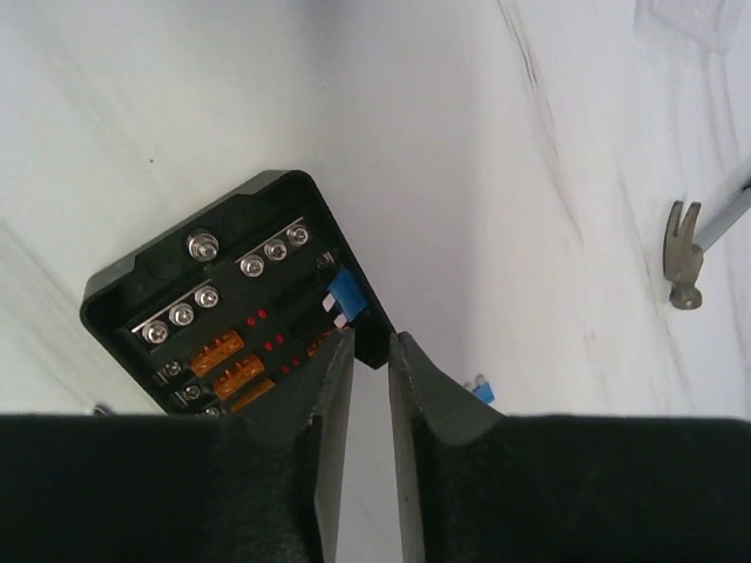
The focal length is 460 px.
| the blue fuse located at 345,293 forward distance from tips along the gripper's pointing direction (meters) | 0.03 |
